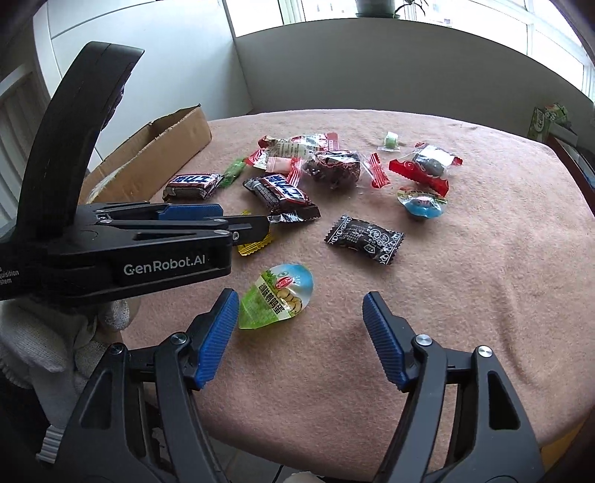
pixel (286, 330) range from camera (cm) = 12.7
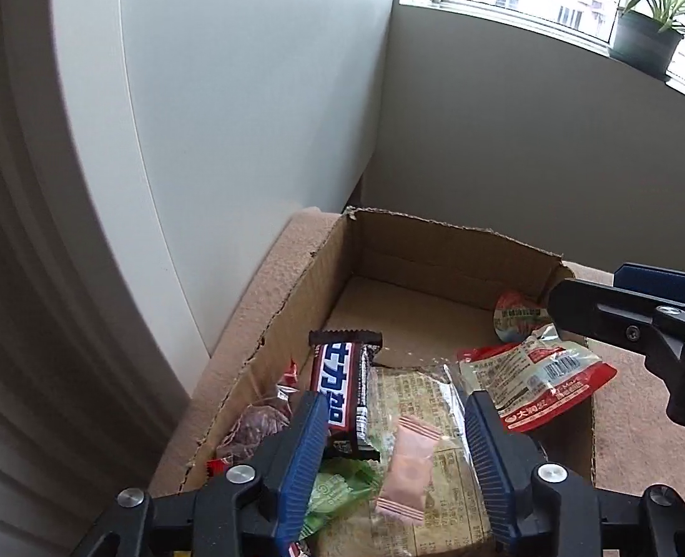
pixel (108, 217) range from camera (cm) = 13.8
